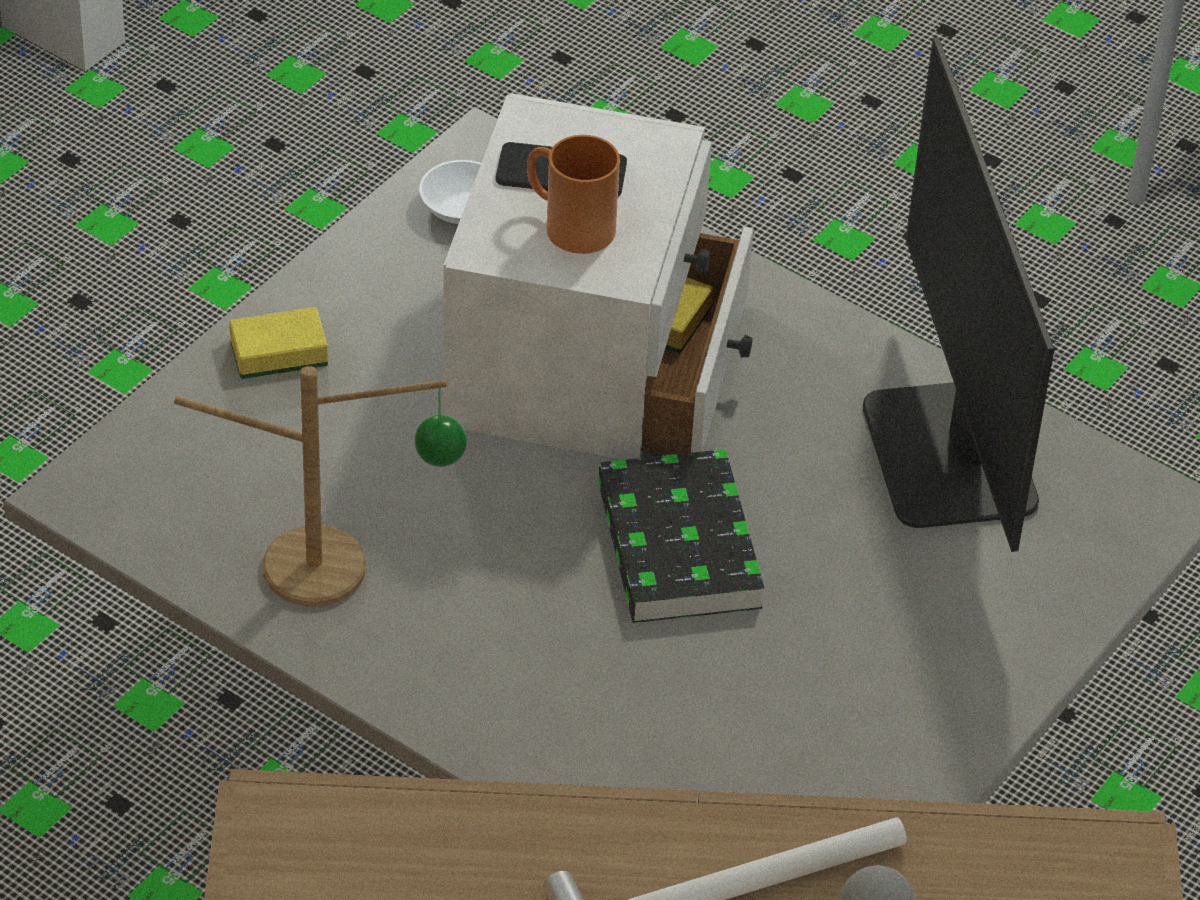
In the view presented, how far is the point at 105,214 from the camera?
5411 millimetres

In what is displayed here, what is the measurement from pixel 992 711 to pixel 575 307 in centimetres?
64.7

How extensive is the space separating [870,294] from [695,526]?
1.324m

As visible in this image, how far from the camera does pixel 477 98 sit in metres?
5.626

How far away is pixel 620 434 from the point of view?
13.741 ft

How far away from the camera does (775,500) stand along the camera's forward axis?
4181mm

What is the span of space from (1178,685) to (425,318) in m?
1.197

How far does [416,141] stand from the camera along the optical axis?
5.551m

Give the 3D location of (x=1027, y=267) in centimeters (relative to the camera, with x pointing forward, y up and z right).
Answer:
(540.6, 27.3, 64.0)

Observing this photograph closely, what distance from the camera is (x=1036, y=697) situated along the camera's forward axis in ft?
13.090

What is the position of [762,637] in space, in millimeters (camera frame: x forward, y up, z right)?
(4036, -210, 182)

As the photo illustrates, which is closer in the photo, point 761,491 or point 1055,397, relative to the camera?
point 761,491

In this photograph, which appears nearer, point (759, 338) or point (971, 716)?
point (971, 716)

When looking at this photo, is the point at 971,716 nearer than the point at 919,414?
Yes

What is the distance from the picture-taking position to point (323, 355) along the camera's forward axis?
429.0 cm

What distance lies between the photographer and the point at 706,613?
13.306ft

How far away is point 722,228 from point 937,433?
1.248 meters
